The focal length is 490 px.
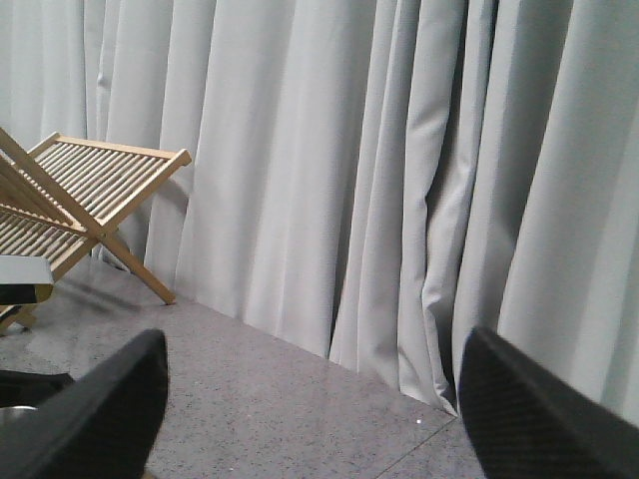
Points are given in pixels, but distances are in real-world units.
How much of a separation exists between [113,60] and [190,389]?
748 mm

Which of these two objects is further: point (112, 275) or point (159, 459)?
point (112, 275)

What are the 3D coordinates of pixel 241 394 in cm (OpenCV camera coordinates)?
(-9.6, 19.5, 57.6)

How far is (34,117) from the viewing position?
1.264 meters

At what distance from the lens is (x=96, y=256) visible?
112.0 centimetres

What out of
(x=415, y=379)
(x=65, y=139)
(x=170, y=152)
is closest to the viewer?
(x=415, y=379)

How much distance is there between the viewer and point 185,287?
0.908m

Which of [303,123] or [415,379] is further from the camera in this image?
[303,123]

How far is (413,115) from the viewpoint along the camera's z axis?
1.959 feet

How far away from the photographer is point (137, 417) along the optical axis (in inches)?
3.64

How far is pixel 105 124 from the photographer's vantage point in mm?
1084

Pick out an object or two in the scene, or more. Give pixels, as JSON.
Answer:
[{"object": "folding wooden rack", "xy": [80, 200]}]

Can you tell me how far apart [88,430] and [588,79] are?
0.542 meters

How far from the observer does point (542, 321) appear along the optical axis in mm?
527

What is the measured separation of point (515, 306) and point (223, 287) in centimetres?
49.8

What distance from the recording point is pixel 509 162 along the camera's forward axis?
0.536 meters

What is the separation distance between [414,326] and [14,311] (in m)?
0.527

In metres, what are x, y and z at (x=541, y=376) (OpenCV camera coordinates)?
(0.040, 0.027, 0.091)
